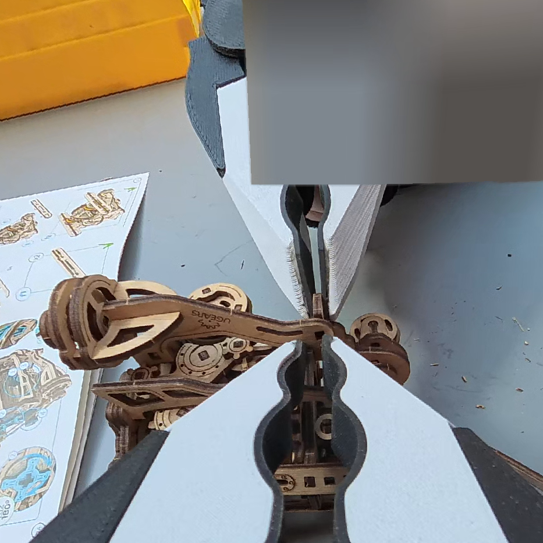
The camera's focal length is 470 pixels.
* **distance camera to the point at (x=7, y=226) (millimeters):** 394
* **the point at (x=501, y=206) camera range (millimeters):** 291
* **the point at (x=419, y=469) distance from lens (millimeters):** 77
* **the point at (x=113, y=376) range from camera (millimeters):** 255
